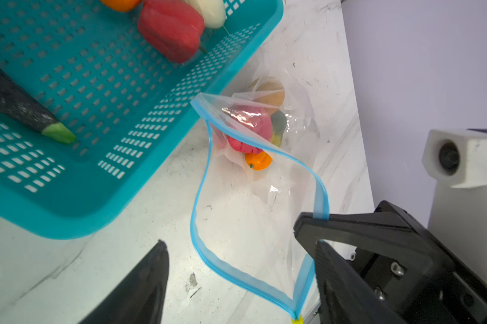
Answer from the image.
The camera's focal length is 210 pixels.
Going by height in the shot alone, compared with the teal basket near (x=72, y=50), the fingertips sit lower.
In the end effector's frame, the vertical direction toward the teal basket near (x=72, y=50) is up.
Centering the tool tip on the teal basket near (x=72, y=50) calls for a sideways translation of 0.188 meters left.
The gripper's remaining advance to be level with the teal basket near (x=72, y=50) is 0.187 meters.
